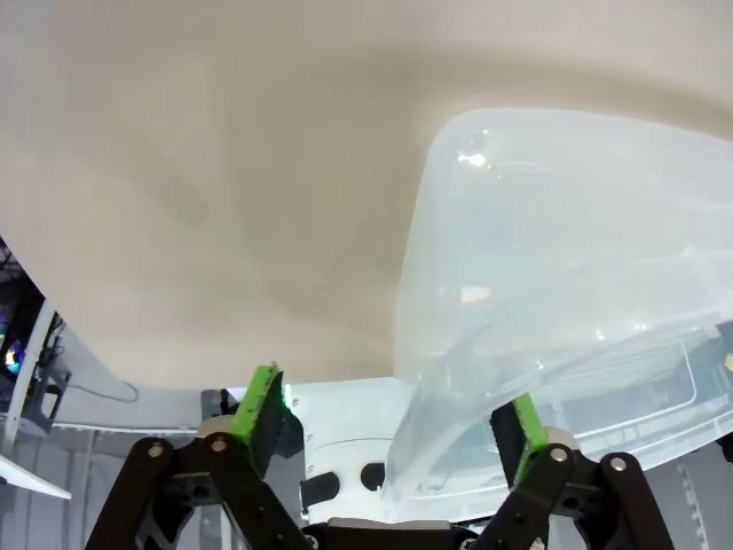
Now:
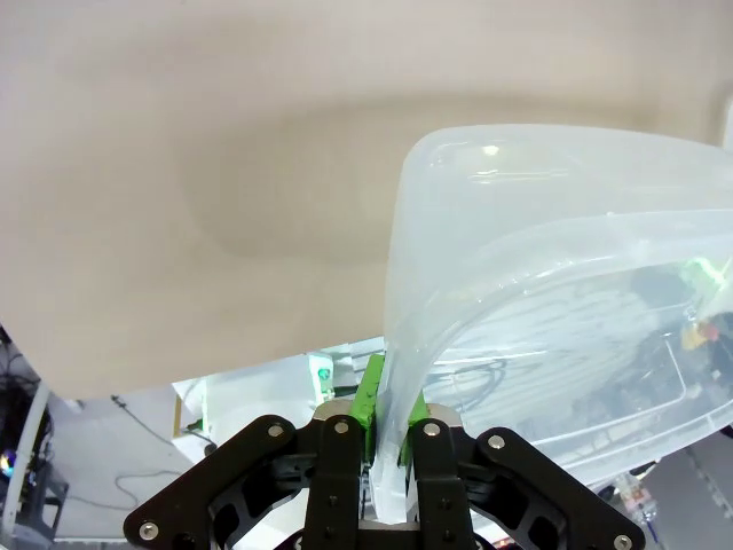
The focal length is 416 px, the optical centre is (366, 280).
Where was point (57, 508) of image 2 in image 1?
[57, 396]
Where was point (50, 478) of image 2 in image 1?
[53, 367]
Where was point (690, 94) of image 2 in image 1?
out of view
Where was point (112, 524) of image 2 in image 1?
[109, 414]
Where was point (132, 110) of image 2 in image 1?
[382, 44]
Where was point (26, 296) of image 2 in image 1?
[100, 285]
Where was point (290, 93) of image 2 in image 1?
[620, 101]
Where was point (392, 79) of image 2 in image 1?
[710, 123]
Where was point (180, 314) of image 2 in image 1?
[340, 328]
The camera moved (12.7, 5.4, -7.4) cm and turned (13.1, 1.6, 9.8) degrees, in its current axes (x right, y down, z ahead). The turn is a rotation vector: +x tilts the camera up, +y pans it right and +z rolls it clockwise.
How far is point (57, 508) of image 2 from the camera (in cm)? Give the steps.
Same point in image 1: (57, 396)
Lens distortion: too large to triangulate
Depth by eye ≈ 169.4 cm
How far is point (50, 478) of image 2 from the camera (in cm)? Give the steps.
Same point in image 1: (53, 367)
Lens distortion: too large to triangulate
Depth by eye ≈ 171.0 cm
